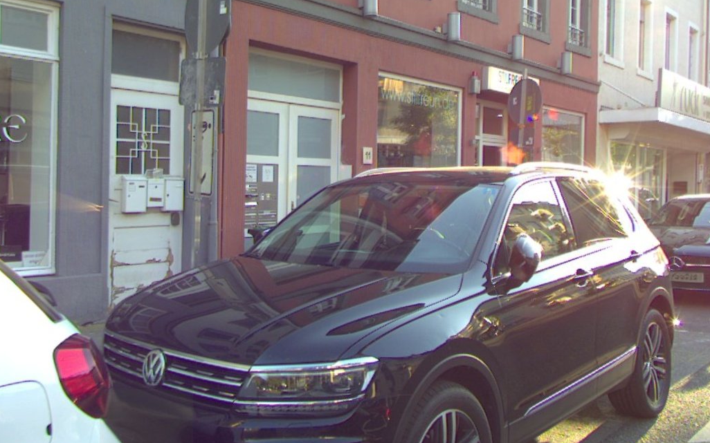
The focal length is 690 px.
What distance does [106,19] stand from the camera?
6.50m

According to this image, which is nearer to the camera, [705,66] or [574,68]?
[574,68]

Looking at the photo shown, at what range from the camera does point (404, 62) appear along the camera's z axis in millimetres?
10664

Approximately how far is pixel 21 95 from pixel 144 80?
1.55 metres

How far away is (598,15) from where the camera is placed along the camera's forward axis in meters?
16.8

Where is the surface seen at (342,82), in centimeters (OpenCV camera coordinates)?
(-21, -193, 990)

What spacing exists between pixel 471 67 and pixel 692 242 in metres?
4.43

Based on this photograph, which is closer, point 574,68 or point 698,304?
point 698,304

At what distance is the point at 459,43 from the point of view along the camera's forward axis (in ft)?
38.7

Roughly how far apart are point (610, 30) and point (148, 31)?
14.5 m

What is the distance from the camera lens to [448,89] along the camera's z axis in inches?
490

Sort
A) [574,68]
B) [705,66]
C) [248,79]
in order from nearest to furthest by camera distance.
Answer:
1. [248,79]
2. [574,68]
3. [705,66]

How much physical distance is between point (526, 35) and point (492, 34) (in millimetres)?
1278

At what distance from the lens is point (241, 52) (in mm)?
7915

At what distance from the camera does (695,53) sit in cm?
2410

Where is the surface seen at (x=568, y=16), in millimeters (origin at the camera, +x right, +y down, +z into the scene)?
(4508, -4256, 15450)

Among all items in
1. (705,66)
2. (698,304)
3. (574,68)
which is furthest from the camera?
(705,66)

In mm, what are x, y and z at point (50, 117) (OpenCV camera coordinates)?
(-2968, -971, 6298)

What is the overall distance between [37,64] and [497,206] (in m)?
5.08

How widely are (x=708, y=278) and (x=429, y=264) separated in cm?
651

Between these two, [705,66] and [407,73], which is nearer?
[407,73]

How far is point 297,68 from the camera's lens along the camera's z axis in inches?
362

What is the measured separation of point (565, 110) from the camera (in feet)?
58.3
